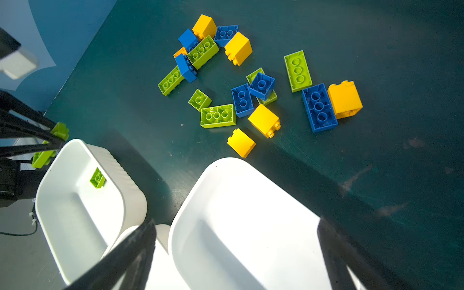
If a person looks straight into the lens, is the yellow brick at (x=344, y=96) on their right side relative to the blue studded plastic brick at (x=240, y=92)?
No

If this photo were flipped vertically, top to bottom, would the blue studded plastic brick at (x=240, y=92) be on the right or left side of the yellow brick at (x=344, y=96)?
Left

